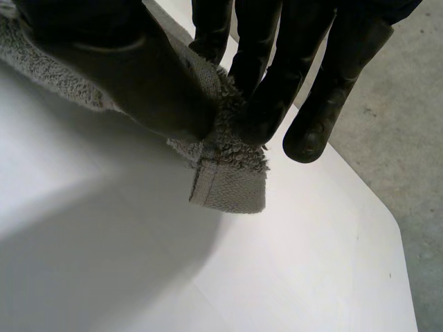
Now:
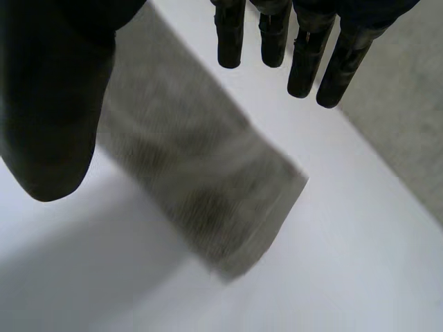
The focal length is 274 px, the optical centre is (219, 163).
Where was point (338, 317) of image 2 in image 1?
[290, 291]
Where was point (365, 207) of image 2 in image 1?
[315, 184]
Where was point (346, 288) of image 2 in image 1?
[298, 261]
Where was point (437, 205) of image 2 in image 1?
[382, 185]
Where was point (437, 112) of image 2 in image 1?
[375, 94]
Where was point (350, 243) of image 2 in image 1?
[301, 217]
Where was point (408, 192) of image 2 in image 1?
[355, 174]
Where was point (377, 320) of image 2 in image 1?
[331, 293]
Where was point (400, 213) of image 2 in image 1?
[349, 192]
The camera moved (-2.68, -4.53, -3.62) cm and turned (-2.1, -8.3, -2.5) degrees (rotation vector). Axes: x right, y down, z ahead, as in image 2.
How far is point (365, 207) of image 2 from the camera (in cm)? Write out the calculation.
In image 1: (315, 184)
Lens distortion: small
Corrected for the turn = (315, 184) rotated by (2.1, 8.3, 2.5) degrees = (361, 180)
Disparity in y = 180 - 207 = -27 px
Pixels from centre = 180 - 163 = 17 px
Depth = (focal length · move down - pixels from centre · move ahead) / disparity = (274 · (-4.53) - 17 · (-3.62)) / (-27) = (-1241.22 - (-61.54)) / (-27) = -1179.68 / (-27) = 43.7 cm
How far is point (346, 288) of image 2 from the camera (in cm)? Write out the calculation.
In image 1: (298, 261)
Lens distortion: small
Corrected for the turn = (298, 261) rotated by (2.1, 8.3, 2.5) degrees = (337, 259)
Disparity in y = 259 - 288 = -29 px
Pixels from centre = 259 - 163 = 96 px
Depth = (focal length · move down - pixels from centre · move ahead) / disparity = (274 · (-4.53) - 96 · (-3.62)) / (-29) = (-1241.22 - (-347.52)) / (-29) = -893.7 / (-29) = 30.8 cm
